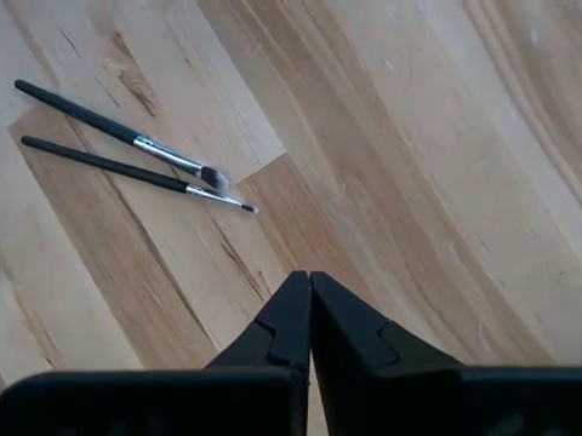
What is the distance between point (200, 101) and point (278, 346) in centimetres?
16.9

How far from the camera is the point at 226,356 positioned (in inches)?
2.42

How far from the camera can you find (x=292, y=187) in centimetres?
20.1

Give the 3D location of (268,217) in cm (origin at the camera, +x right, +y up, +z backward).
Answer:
(-1.2, 0.0, -20.4)

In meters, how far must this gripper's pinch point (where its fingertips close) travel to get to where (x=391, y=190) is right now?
0.10

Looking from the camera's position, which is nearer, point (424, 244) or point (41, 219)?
point (424, 244)

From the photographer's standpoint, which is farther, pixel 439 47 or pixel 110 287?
pixel 110 287

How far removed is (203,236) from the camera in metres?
0.21

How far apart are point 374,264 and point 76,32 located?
0.20 metres

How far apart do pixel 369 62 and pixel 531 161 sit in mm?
89

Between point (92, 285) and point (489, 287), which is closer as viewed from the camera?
point (489, 287)

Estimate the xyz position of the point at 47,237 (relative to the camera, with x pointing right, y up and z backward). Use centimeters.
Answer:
(-14.2, -1.2, -22.2)

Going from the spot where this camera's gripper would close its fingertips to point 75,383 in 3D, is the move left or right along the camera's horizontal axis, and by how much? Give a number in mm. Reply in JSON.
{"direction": "left", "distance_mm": 25}

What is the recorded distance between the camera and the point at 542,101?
0.18 m

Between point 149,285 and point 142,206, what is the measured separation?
0.04m

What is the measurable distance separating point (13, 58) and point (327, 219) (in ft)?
0.66

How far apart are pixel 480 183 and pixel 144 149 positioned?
0.555 ft

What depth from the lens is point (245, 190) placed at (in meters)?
0.20

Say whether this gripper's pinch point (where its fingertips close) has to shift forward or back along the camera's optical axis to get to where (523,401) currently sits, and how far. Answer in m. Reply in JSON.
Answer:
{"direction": "back", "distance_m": 0.074}

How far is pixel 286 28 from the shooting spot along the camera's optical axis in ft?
0.64

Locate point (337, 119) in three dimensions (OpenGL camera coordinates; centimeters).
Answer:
(2.3, 4.9, -19.6)

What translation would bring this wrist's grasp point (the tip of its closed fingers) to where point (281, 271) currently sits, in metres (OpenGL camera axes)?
(-0.011, -0.009, -0.095)

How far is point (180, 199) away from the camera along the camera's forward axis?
0.21 meters

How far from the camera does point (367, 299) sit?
0.653ft

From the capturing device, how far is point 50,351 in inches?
8.92
